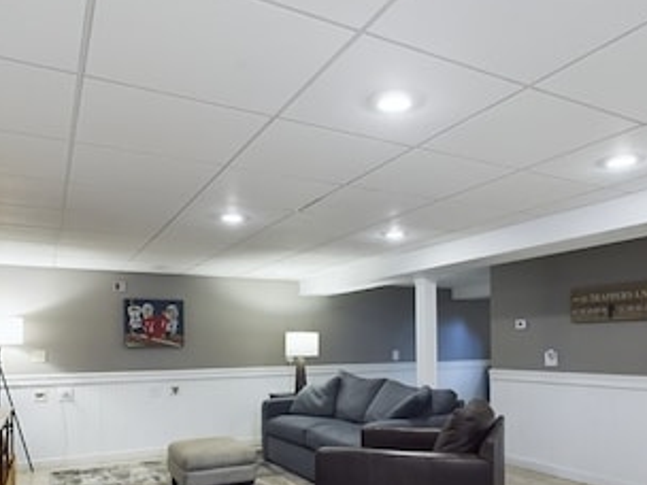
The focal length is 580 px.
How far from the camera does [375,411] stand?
5.33 m

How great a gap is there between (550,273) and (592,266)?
49cm

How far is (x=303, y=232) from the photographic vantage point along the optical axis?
4731 millimetres

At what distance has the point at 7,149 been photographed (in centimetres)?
289

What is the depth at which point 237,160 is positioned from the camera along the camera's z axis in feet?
9.74

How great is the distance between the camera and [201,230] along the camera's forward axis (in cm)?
466

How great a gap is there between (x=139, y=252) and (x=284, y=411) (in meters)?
2.34

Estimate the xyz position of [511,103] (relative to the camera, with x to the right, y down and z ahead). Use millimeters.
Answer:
(732, -519, 2241)

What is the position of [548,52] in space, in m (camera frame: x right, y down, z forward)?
(0.72, -0.59, 1.86)

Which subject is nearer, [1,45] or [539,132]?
[1,45]

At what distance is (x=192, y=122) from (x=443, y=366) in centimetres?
698

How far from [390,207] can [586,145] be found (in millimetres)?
1450

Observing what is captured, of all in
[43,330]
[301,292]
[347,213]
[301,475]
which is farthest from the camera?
[301,292]

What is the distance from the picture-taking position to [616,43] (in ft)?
5.89

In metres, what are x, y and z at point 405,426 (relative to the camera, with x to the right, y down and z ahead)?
(0.67, 1.47, 4.40)

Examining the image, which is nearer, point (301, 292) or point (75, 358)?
point (75, 358)

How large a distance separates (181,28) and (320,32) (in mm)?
399

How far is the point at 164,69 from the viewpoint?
205 centimetres

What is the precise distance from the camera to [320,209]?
3.96 meters

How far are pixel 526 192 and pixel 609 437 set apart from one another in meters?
2.63

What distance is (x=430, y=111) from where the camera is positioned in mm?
2333

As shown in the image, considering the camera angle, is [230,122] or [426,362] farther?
[426,362]

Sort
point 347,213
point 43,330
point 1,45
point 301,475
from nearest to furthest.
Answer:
point 1,45
point 347,213
point 301,475
point 43,330
